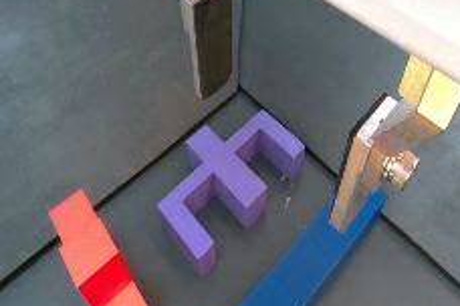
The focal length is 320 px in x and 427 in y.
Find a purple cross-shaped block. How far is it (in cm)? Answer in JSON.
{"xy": [220, 172], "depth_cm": 33.7}
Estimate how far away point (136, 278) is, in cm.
31.3
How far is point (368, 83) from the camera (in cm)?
34.5
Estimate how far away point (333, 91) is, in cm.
36.5
